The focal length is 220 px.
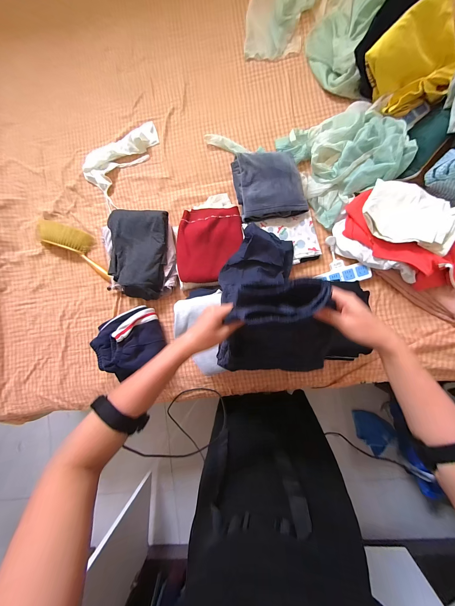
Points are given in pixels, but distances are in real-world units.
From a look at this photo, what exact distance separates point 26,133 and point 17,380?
0.994m

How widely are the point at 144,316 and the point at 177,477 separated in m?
1.145

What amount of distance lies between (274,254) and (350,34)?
2.570 ft

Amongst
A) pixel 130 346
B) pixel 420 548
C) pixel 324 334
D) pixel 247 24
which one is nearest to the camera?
pixel 324 334

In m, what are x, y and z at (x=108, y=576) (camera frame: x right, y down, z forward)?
(-0.565, 1.299, 1.048)

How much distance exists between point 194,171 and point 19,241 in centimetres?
76.1

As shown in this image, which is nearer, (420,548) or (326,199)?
(326,199)

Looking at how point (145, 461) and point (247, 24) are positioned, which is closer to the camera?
point (247, 24)

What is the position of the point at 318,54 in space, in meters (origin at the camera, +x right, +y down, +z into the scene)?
(0.319, -0.870, 0.771)

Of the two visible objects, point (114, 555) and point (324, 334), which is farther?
point (114, 555)

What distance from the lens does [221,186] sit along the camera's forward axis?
2.683 ft

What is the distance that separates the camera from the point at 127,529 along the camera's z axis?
115.3 centimetres

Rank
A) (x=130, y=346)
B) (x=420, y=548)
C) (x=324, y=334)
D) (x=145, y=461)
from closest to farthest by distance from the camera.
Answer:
(x=324, y=334), (x=130, y=346), (x=420, y=548), (x=145, y=461)

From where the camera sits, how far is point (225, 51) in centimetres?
83.9

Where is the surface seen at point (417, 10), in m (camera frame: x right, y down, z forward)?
(0.504, -0.776, 0.585)

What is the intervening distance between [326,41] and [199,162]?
0.579 m

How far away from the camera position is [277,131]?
79.8 cm

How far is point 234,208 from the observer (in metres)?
0.772

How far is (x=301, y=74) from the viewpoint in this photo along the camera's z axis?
2.600 feet

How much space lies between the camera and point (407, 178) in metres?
0.692

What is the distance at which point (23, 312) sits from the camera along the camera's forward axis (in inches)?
33.80

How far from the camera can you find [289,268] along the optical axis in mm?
740

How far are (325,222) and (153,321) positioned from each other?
2.219 ft
